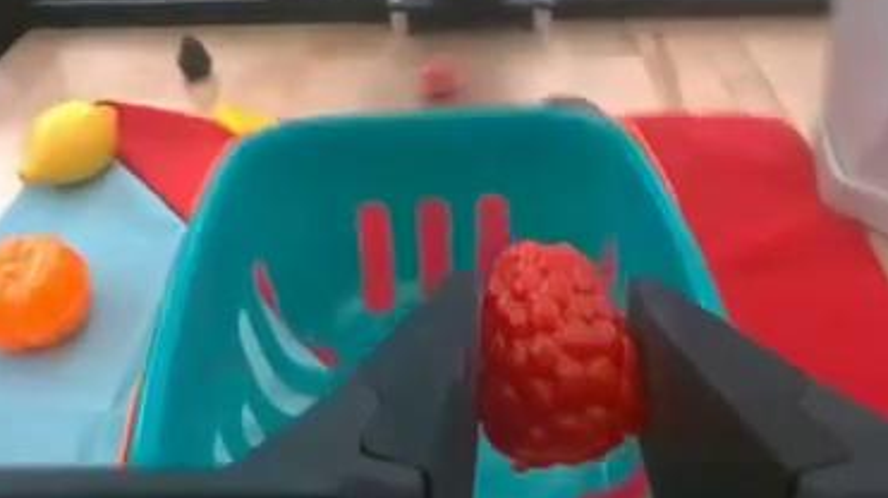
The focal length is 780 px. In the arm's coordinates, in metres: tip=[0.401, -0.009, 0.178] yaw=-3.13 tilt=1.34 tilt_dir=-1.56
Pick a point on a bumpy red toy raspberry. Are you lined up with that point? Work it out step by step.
Bumpy red toy raspberry: pixel (549, 355)
Where the gripper would land, going straight down: (544, 331)
Gap right in the image: about 0.000 m
Gap up in the image: about -0.010 m
Image right, in the arm's axes = (cos(yaw), sin(yaw)) = (cos(-3.13), sin(-3.13)) = (-1.000, -0.012)
Image up, in the arm's axes = (-sin(yaw), cos(yaw)) = (0.012, -1.000)
Move = gap right * image right + gap up * image up = 0.000 * (-1.000, -0.012) + (-0.010) * (0.012, -1.000) = (0.000, 0.010) m
Target = tip + move = (0.401, -0.009) + (0.000, 0.010) = (0.401, 0.001) m
Distance to move = sqrt(0.000^2 + 0.010^2) = 0.010 m
Lined up (within 0.02 m)? 0.010 < 0.02, so yes
